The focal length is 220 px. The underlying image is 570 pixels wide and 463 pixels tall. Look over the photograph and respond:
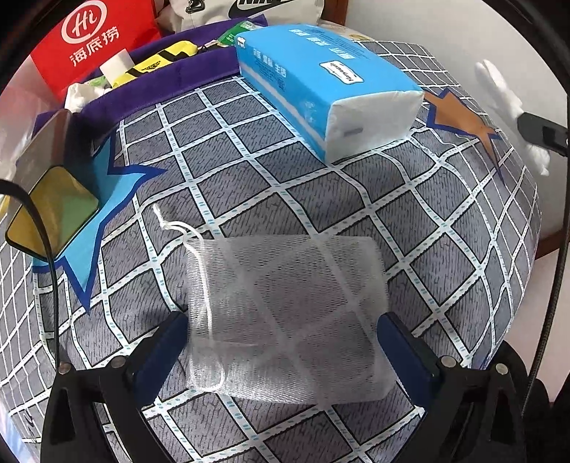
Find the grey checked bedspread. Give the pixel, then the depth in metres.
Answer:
(324, 201), 0.131 metres

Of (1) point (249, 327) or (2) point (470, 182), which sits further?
(2) point (470, 182)

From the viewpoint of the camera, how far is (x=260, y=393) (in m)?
0.09

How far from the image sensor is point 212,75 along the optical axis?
0.18 meters

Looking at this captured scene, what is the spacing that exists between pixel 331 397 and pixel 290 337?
0.131 feet

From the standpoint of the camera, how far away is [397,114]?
4.93 inches

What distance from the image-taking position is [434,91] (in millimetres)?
227

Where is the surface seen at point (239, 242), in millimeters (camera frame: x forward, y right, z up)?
(118, -25, -6)

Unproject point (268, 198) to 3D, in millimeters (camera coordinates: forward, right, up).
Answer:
(130, -10, 19)

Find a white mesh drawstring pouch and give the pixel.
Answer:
(287,317)

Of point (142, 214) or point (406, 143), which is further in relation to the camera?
point (406, 143)

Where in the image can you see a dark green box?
(50,179)

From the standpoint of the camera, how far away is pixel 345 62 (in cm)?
11.1

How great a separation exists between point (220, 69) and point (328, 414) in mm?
295

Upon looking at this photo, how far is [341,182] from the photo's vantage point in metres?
0.14

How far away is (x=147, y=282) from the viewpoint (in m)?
0.11

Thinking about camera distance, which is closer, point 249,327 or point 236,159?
point 249,327

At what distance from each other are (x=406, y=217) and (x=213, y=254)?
0.394 ft

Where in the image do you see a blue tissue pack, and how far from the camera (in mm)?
[324,88], 103 mm

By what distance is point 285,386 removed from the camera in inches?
3.61

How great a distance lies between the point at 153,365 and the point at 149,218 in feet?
0.31
